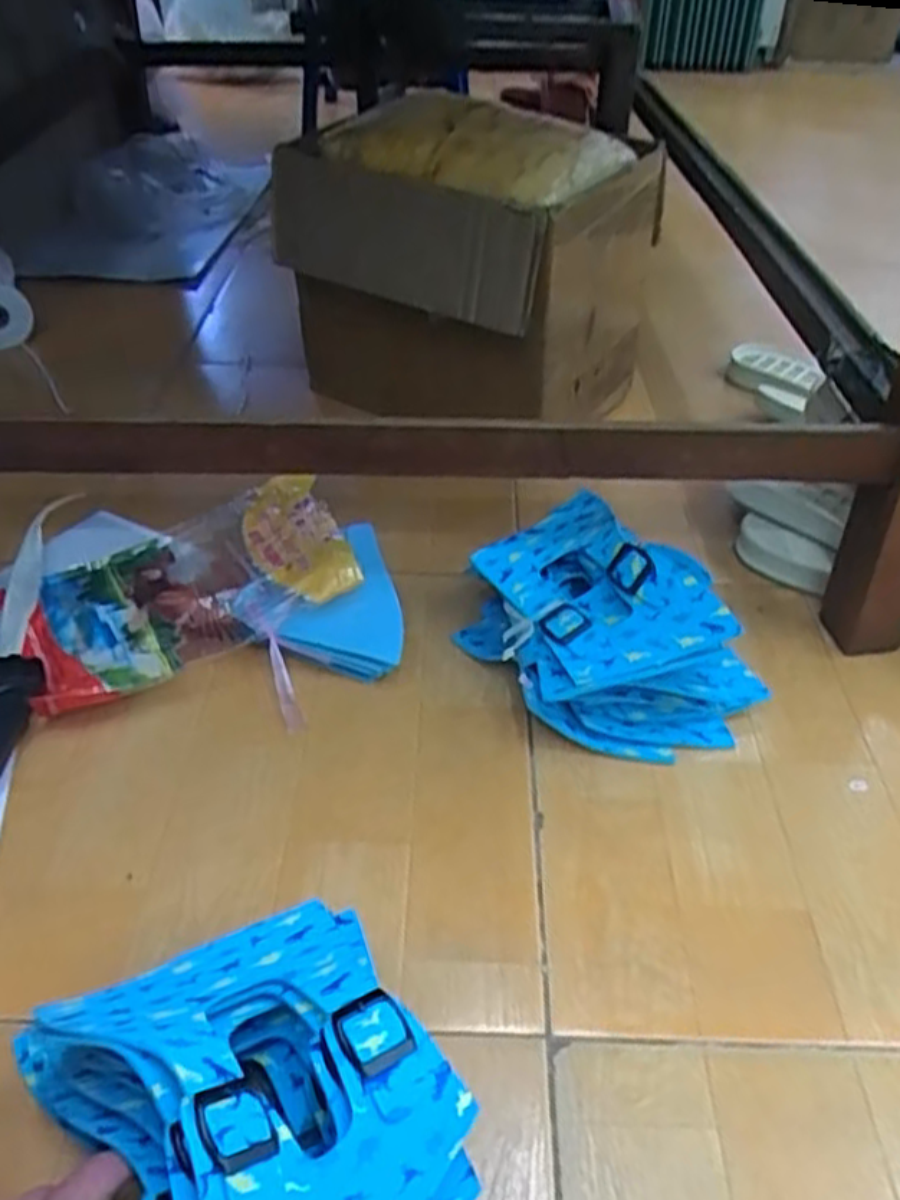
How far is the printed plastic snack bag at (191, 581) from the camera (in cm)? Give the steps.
Opposite edges: (41, 696), (358, 563)
Actual span ≈ 27.5 cm
Span in the image = √((358 - 41)² + (696 - 563)²) = 344 px
Focal length ≈ 920 px
Distance = focal length × actual span / span in the image = 920 × 27.5 / 344 = 73.5 cm
